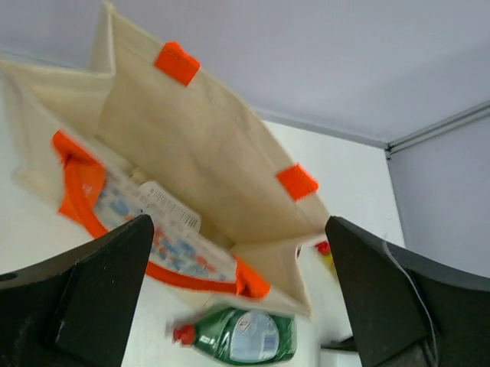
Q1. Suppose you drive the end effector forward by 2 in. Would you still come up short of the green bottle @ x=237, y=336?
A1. no

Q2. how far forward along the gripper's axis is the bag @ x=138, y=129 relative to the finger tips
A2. 9.7 in

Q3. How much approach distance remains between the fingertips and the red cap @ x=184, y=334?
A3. 1.2 in

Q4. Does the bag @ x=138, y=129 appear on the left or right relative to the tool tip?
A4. left

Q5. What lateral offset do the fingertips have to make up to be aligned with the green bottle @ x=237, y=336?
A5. 0.4 in left

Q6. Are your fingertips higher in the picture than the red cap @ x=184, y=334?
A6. yes

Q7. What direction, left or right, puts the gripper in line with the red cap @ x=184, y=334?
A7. left

